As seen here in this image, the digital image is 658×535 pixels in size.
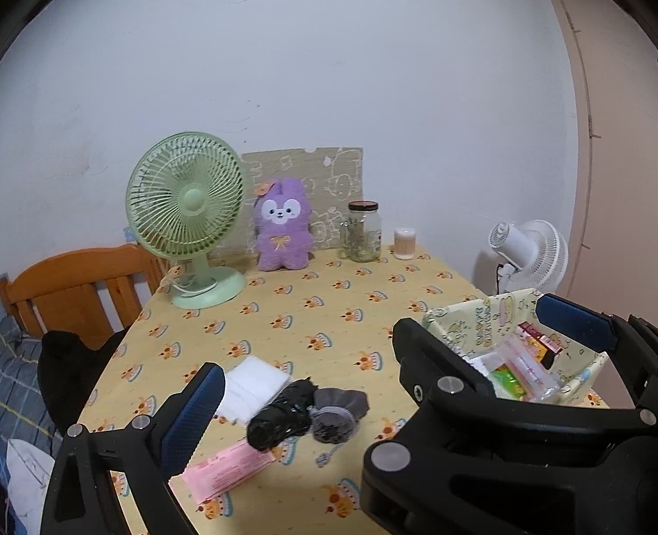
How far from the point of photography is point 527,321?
296mm

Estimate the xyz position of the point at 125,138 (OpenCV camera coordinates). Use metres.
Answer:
(-0.539, -0.358, 0.509)

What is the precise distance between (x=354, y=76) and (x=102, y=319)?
1048 millimetres

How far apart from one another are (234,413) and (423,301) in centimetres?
36.4

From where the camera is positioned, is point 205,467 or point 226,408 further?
point 226,408

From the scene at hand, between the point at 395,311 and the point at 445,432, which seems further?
the point at 395,311

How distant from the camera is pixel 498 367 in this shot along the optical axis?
0.835 feet

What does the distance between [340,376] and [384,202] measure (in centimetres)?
54.3

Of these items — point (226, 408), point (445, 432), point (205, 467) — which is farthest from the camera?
point (226, 408)

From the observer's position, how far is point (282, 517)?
0.15m

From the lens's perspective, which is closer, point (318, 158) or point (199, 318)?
point (199, 318)

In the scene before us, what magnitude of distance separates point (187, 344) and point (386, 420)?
31.2 centimetres

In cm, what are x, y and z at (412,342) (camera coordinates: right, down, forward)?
(3.0, 2.7, 9.1)

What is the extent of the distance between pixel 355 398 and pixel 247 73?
0.72 metres

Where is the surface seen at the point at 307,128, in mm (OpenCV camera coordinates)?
(-53, -354, 621)

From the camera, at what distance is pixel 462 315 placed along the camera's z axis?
0.27 m

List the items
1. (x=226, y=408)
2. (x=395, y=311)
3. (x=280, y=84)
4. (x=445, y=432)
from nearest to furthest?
(x=445, y=432) → (x=226, y=408) → (x=395, y=311) → (x=280, y=84)

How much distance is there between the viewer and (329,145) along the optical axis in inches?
25.51

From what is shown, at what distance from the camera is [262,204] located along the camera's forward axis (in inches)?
24.29

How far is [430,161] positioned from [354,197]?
10.16 inches

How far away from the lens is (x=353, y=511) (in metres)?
0.15

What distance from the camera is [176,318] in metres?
0.44

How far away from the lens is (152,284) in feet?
2.12
